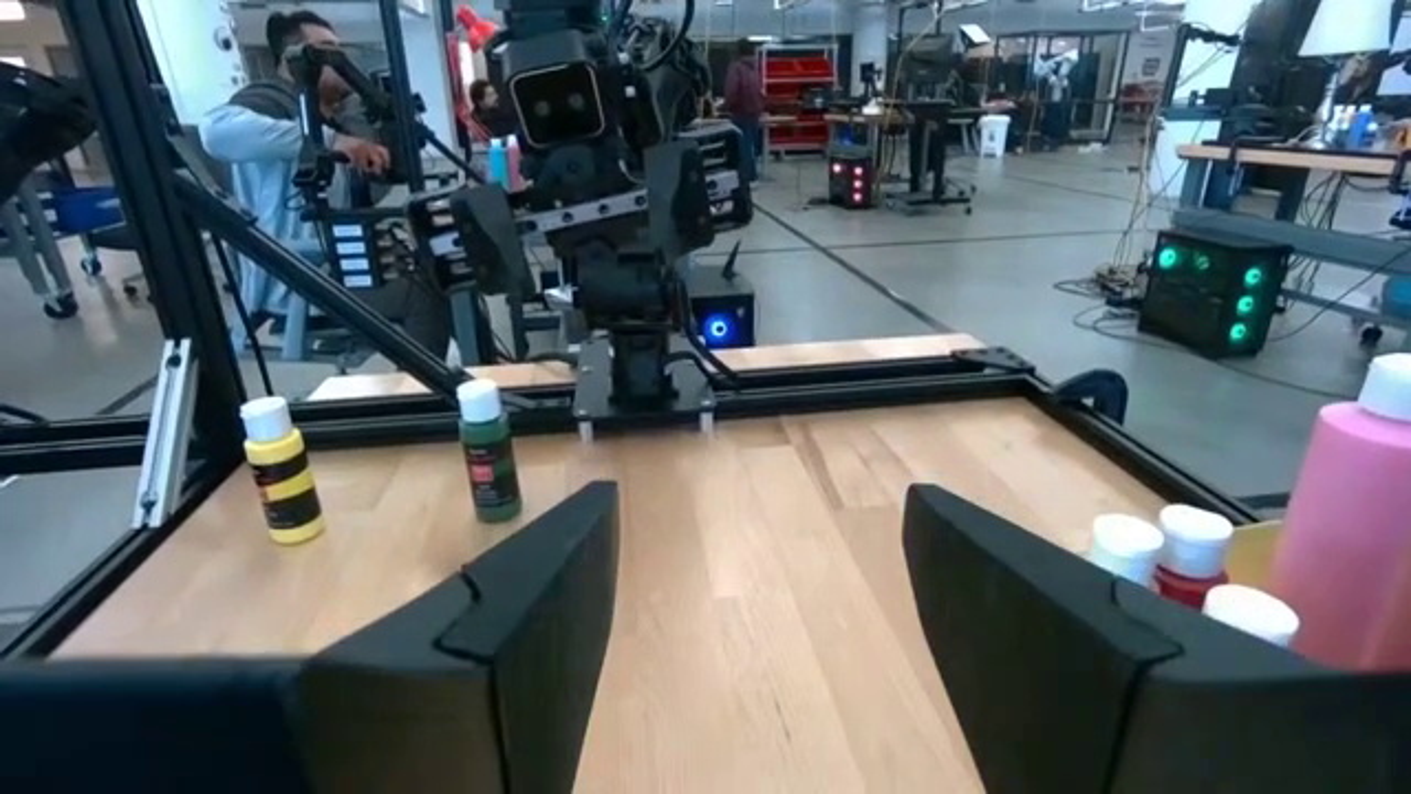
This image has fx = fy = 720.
Prompt: If a spotlight sweeping sideways lit the white cap at pixel column 1242, row 605 first and then the yellow bottle at pixel column 276, row 455, which way was it moving, right or left?
(a) right
(b) left
Response: b

Prompt: Wedging a spacer between the white cap at pixel column 1242, row 605 and the yellow bottle at pixel column 276, row 455, should it be placed just left or right of the yellow bottle at pixel column 276, row 455 in the image?
(a) right
(b) left
Response: a

